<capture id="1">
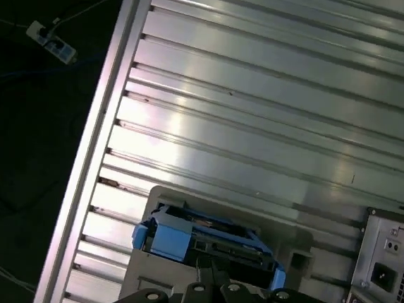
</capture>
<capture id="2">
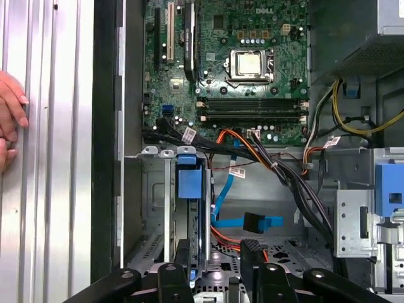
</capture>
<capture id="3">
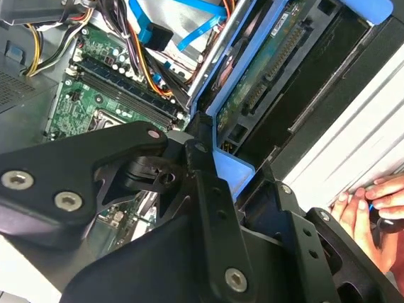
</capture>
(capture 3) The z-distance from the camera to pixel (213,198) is 0.088 m.
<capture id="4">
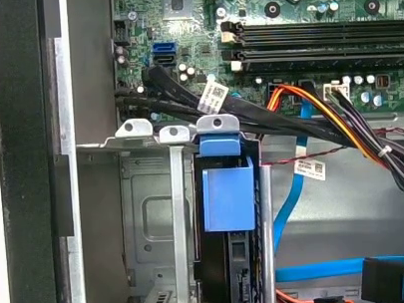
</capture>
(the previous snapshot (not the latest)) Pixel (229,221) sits 0.082 m from the camera.
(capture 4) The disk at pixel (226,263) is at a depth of 0.168 m.
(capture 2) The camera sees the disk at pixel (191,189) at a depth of 0.232 m.
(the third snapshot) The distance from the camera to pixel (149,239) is 0.074 m.
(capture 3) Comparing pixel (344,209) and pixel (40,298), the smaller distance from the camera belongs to pixel (40,298).
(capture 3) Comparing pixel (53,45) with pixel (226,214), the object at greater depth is pixel (53,45).
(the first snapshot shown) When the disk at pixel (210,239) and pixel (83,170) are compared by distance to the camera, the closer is the disk at pixel (210,239).
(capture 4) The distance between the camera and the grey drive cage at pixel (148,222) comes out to 0.317 m.
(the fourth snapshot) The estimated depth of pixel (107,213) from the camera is 0.273 m.
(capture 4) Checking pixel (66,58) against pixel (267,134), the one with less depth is pixel (66,58).
